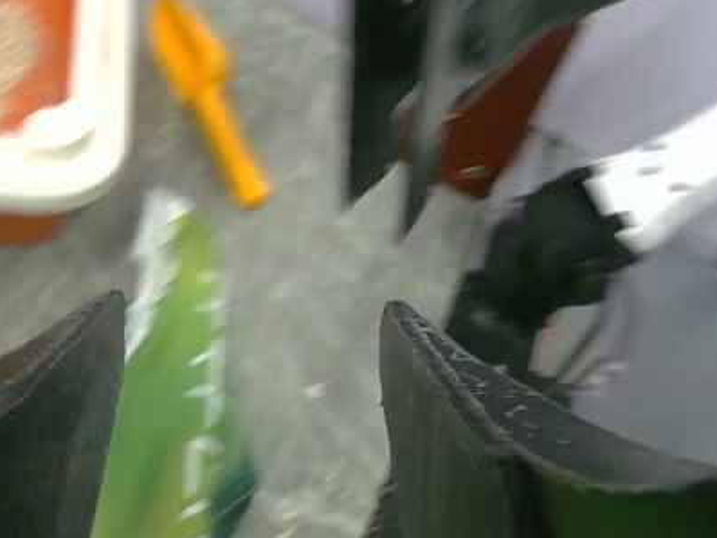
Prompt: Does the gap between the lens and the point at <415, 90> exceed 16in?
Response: No

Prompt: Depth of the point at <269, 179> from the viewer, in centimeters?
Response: 61.9cm

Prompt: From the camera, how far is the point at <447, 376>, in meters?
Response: 0.102m

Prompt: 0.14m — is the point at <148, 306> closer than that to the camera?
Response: No

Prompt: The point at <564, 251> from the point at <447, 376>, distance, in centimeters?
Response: 45.8cm

